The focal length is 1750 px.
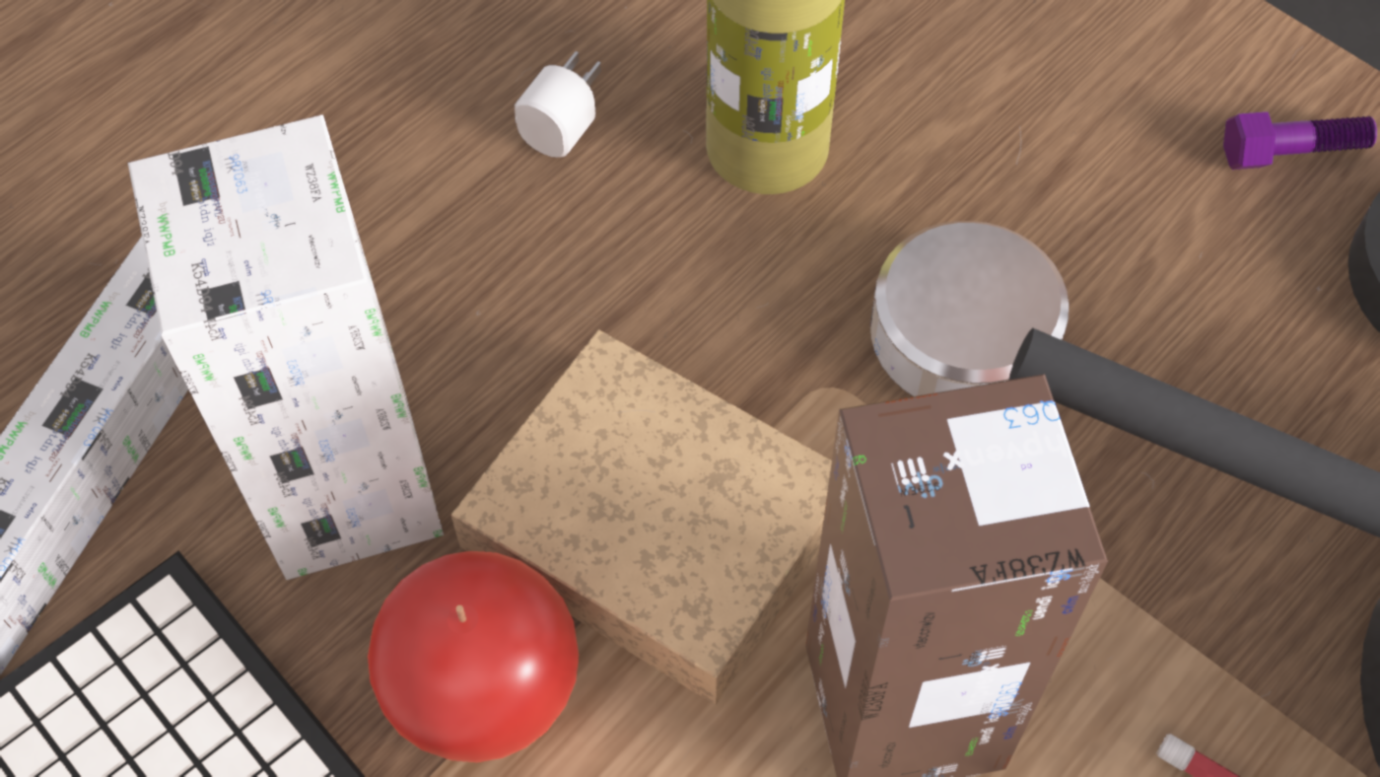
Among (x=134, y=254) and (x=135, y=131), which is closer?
(x=134, y=254)

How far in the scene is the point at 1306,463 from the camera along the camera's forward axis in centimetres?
62.5

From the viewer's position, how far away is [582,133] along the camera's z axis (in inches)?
33.31

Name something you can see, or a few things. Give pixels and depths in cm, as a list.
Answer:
- bolt (1291, 137): 83.2 cm

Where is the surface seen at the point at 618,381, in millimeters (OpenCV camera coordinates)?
(-31, -3, 751)

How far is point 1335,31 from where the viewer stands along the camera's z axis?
210.5cm

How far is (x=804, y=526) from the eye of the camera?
2.349 ft

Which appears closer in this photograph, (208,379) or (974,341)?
(208,379)

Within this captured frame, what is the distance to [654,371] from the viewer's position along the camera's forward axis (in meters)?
0.753

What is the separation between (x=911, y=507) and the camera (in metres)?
0.532

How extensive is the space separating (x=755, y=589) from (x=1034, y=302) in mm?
184

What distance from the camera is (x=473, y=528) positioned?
2.352 feet

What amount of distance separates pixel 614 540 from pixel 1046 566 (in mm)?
235

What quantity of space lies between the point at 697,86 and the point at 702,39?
3.0 cm

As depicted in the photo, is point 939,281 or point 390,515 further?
point 939,281

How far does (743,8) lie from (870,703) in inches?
11.91

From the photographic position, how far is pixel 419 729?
65.5 cm

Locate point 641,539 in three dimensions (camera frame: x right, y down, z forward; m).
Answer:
(-0.020, 0.062, 0.713)
